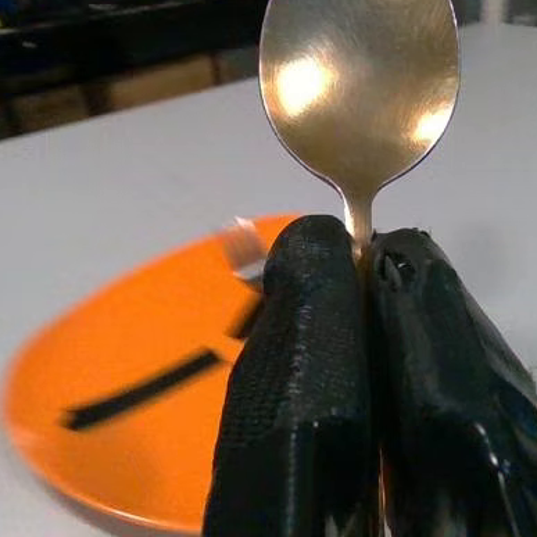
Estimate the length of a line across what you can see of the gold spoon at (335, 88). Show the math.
Actual size ≈ 4.4 cm
Edges: (273, 130), (452, 13)
Apparent size = √((452 - 273)² + (130 - 13)²) = 214 px
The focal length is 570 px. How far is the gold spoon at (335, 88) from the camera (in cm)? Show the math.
Depth = focal length · actual size / apparent size = 570 · 4.4 / 214 = 11.7 cm
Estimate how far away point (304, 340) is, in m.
0.064
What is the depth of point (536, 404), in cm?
6.3
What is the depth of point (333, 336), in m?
0.066
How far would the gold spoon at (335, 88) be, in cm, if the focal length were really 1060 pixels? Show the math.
Depth = focal length · actual size / apparent size = 1060 · 4.4 / 214 = 21.8 cm
